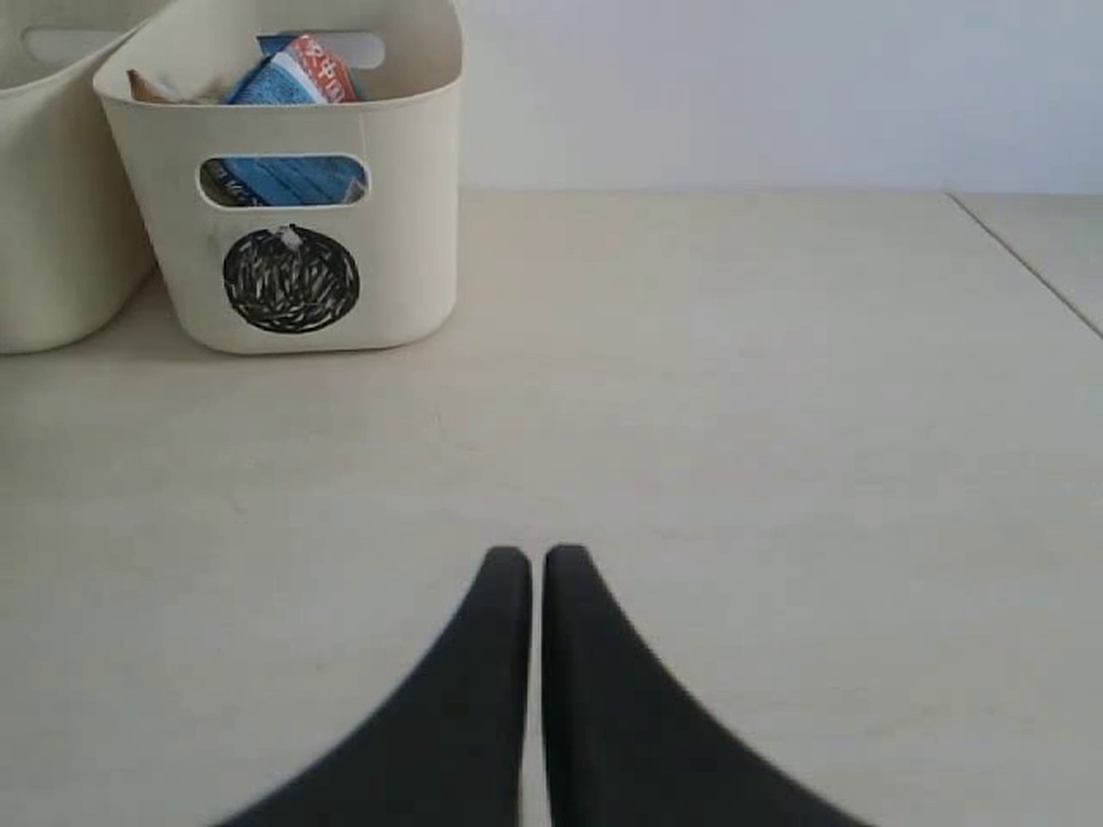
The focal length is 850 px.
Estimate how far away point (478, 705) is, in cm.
7.7
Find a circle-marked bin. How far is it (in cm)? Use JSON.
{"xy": [366, 266], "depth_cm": 43.8}
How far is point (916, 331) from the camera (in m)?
0.506
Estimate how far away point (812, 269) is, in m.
0.569
